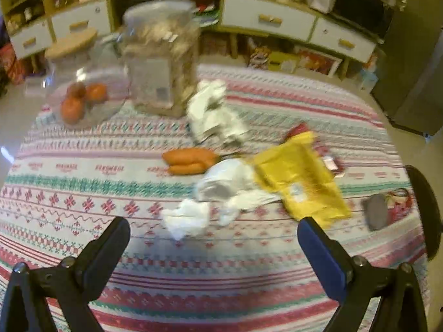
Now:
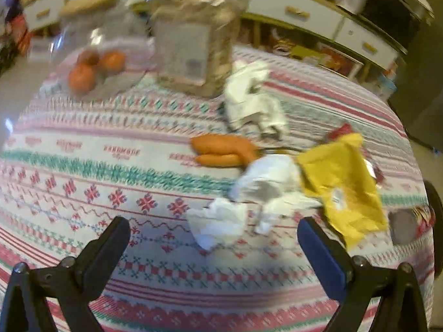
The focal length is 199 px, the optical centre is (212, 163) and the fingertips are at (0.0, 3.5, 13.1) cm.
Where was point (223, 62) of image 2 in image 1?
[188, 84]
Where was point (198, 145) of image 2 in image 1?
[167, 159]
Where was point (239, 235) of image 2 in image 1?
[204, 228]
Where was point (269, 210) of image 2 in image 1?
[228, 205]
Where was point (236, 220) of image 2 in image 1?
[200, 216]
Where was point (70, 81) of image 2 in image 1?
[62, 112]
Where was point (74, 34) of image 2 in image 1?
[61, 72]
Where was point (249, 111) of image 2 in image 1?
[209, 126]
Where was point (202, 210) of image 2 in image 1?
[173, 210]
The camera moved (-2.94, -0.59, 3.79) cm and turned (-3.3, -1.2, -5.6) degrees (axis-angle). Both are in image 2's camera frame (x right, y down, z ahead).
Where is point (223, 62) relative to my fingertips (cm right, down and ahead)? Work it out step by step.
Match in image 1: (188, 84)
Lens distortion: too large to triangulate
Estimated depth ≈ 21.0 cm
Right of the camera ≈ 1.3 cm
Down from the camera ≈ -11.6 cm
Offset = (right, down, depth) - fingertips = (1.3, -11.6, 21.0) - (0.0, 3.5, 13.1) = (1.3, -15.1, 7.9) cm
Between the fingers? no
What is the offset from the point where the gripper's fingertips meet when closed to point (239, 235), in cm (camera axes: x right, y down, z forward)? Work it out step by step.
Match in image 1: (204, 228)
Lens distortion: small
Without the rotation = (204, 228) rotated by (3.3, 1.2, 5.6) degrees = (203, 215)
Shift in x = 203 - 239 = -36 px
Pixels from centre = 203 - 212 = -9 px
Depth = (focal length × move right - pixels from centre × move ahead) / shift = (199 × (-2.94) - (-9) × 3.79) / (-36) = (-585.06 - (-34.11)) / (-36) = -550.95 / (-36) = 15.3 cm
Right of the camera ≈ 2.2 cm
Down from the camera ≈ 5.9 cm
Offset = (right, down, depth) - fingertips = (2.2, 5.9, 15.3) - (0.0, 3.5, 13.1) = (2.2, 2.4, 2.2) cm
Between the fingers? no
